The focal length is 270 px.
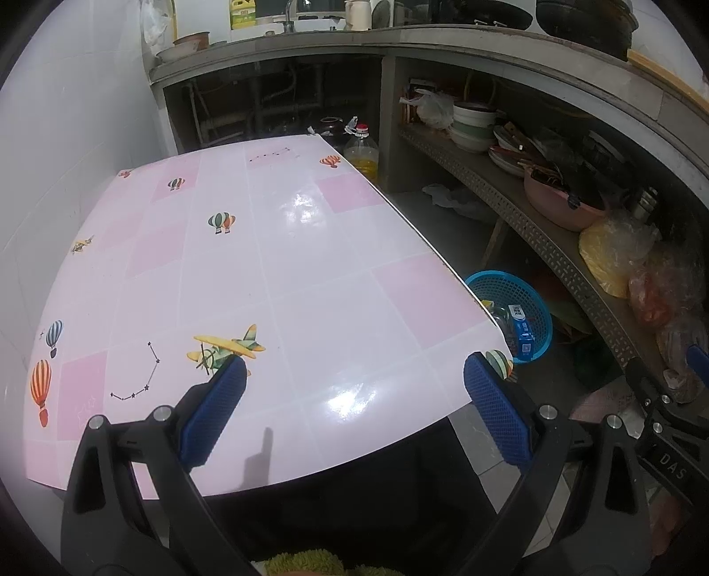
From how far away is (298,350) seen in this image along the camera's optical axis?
8.19 inches

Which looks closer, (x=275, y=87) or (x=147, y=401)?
(x=147, y=401)

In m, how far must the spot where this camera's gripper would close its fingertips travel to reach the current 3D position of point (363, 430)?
0.077

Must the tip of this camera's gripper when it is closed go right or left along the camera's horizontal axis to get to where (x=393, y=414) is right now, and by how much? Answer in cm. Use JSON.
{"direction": "right", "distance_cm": 2.6}

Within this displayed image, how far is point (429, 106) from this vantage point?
851 mm

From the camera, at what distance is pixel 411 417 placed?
17.4cm

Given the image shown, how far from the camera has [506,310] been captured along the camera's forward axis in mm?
634

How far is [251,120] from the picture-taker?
1.281m

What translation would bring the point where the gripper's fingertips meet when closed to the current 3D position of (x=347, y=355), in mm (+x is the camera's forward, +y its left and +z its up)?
(77, 7, -22)

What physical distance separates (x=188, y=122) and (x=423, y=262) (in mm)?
1550

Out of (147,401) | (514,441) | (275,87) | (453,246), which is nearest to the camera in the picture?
(514,441)

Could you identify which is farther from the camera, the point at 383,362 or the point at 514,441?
the point at 383,362

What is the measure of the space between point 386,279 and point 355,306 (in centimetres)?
4.3

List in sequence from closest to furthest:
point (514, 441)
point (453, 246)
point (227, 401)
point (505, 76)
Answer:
1. point (514, 441)
2. point (227, 401)
3. point (505, 76)
4. point (453, 246)

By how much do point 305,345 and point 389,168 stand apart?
3.641 ft

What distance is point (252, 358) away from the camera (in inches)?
7.91

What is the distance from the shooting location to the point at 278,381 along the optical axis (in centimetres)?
19.0

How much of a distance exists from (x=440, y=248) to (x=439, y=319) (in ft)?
2.693

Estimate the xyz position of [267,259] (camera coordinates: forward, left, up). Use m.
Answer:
(0.275, 0.093, 0.023)

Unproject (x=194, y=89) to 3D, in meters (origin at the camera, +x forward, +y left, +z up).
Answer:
(1.043, 0.915, 1.086)

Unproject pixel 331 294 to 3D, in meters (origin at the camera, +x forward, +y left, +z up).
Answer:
(0.246, 0.023, -0.012)

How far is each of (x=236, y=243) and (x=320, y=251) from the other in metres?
0.102

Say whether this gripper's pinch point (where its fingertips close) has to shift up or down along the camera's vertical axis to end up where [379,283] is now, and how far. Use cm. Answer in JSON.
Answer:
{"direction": "up", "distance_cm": 3.3}

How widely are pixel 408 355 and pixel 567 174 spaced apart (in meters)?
0.616

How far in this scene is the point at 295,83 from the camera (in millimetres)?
1147

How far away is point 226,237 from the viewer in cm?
30.1
